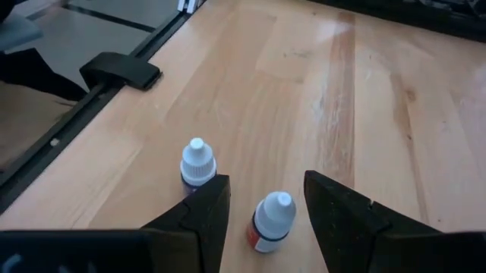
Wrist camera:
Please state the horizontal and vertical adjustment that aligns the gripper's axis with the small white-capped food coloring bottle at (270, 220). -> 0.0cm right, 1.3cm down.
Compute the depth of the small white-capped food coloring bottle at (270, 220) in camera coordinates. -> Roughly 10.3cm.
